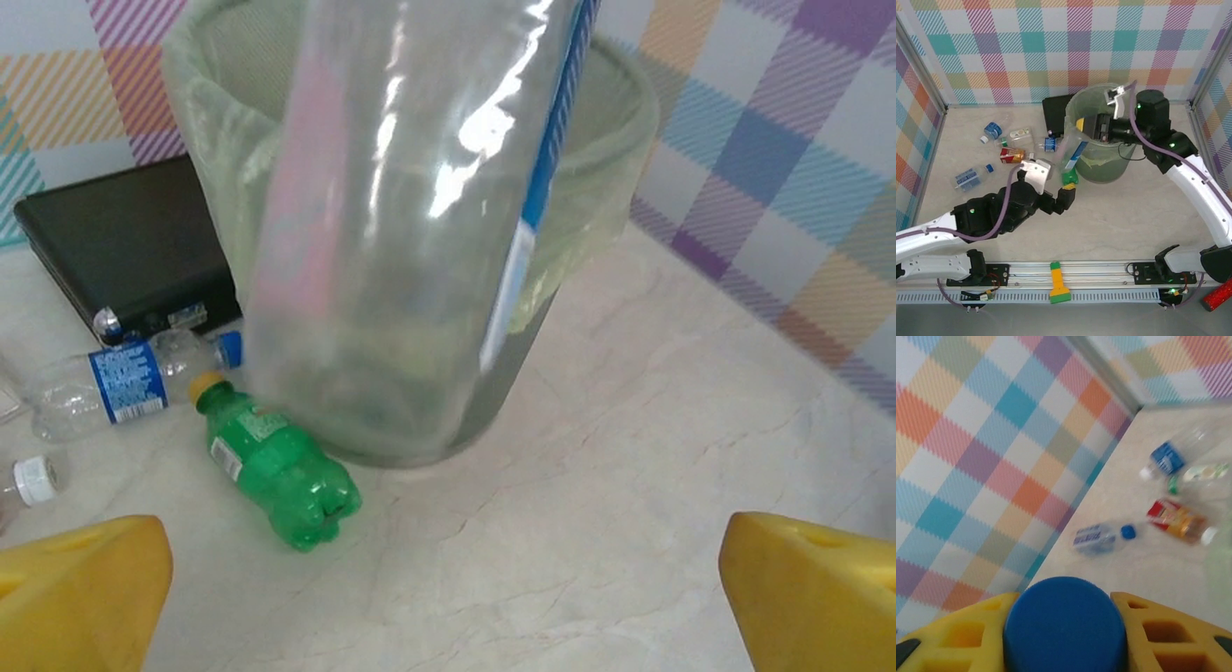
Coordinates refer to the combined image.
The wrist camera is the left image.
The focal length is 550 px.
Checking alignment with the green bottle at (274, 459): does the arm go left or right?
From what I can see, left.
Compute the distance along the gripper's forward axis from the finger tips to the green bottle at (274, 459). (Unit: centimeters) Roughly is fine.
23cm along the approach axis.
